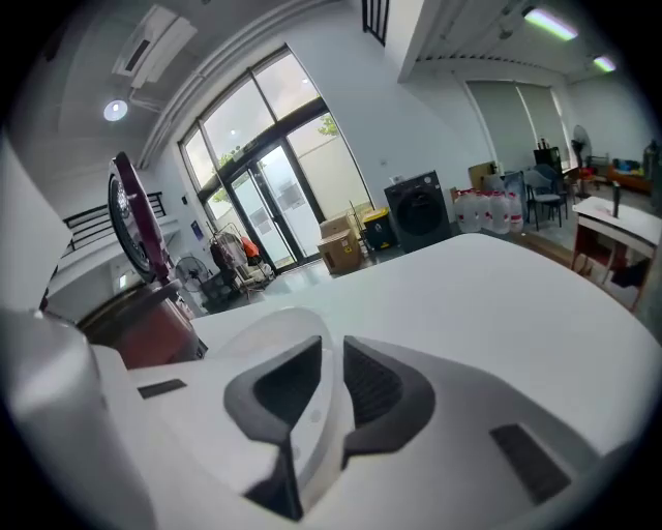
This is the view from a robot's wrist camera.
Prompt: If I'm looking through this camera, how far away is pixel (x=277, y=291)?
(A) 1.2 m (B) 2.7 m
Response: (B)

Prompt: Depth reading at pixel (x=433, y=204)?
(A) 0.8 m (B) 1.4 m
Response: (B)

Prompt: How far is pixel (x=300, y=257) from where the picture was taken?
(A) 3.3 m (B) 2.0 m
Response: (A)

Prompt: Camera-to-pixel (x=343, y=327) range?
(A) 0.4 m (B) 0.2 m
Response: (B)

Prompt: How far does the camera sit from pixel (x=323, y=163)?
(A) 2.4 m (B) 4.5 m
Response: (A)

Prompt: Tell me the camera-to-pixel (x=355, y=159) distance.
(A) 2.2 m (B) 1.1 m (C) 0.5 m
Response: (A)

